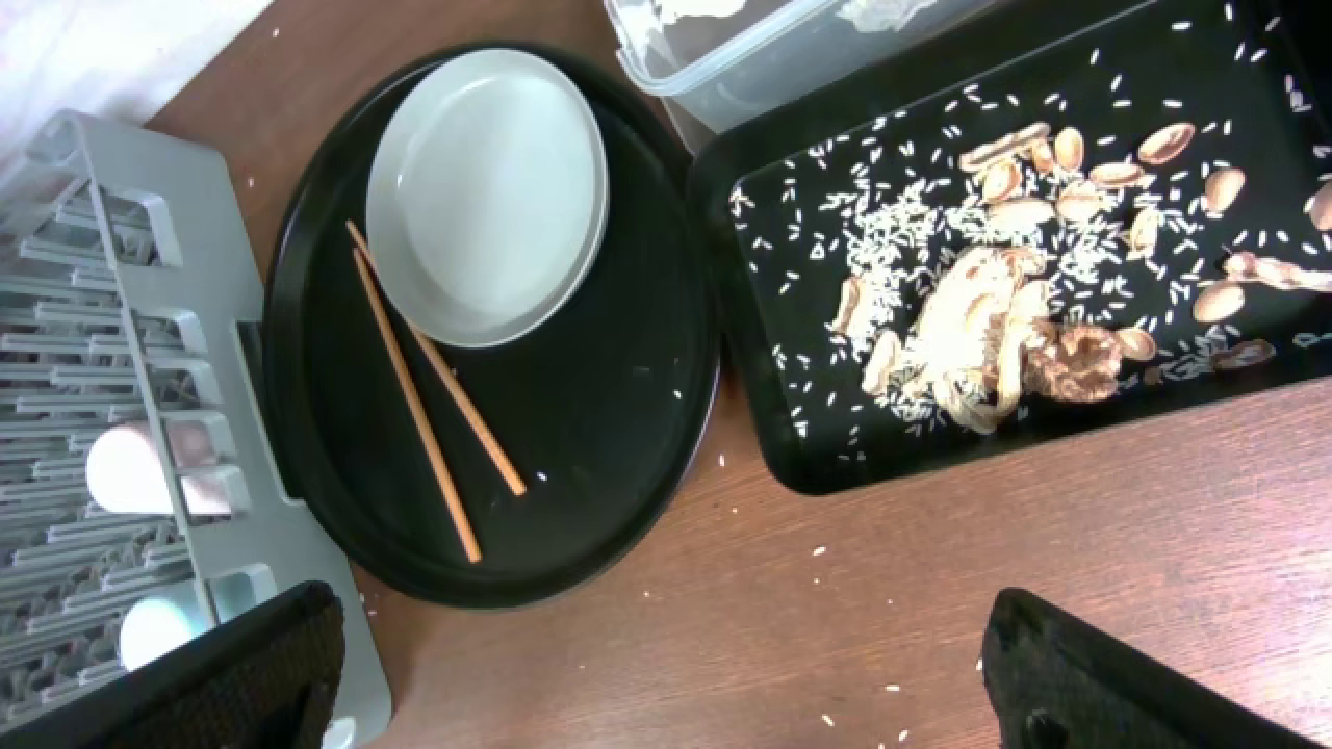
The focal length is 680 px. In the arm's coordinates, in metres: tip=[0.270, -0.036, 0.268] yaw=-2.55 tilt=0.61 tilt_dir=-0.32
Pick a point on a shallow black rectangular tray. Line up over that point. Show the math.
Shallow black rectangular tray: pixel (1020, 53)
Where the gripper would land: (871, 461)
Gap right in the picture ≈ 0.070 m
Gap up in the picture ≈ 0.198 m
Picture right, in the arm's axes = (cos(yaw), sin(yaw)) = (cos(-2.55), sin(-2.55)) = (-0.830, -0.558)
Picture up, in the arm's axes = (-sin(yaw), cos(yaw)) = (0.558, -0.830)
Move = gap right × picture right + gap up × picture up = 0.070 × (-0.830, -0.558) + 0.198 × (0.558, -0.830) = (0.052, -0.203) m
Goal = tip + move = (0.270, -0.036) + (0.052, -0.203) = (0.322, -0.239) m
Length of the move = √(0.052² + (-0.203)²) = 0.210 m
Lined up already (within 0.02 m)? 0.210 ≥ 0.02, so no
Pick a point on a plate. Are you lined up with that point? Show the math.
Plate: pixel (488, 198)
Where the gripper would land: (871, 461)
Gap right in the picture ≈ -0.242 m
Gap up in the picture ≈ 0.161 m
Picture right, in the arm's axes = (cos(yaw), sin(yaw)) = (cos(-2.55), sin(-2.55)) = (-0.830, -0.558)
Picture up, in the arm's axes = (-sin(yaw), cos(yaw)) = (0.558, -0.830)
Move = gap right × picture right + gap up × picture up = -0.242 × (-0.830, -0.558) + 0.161 × (0.558, -0.830) = (0.291, 0.001) m
Goal = tip + move = (0.270, -0.036) + (0.291, 0.001) = (0.561, -0.035) m
Length of the move = √(0.291² + 0.001²) = 0.291 m
Lined up (within 0.02 m)? 0.291 ≥ 0.02, so no
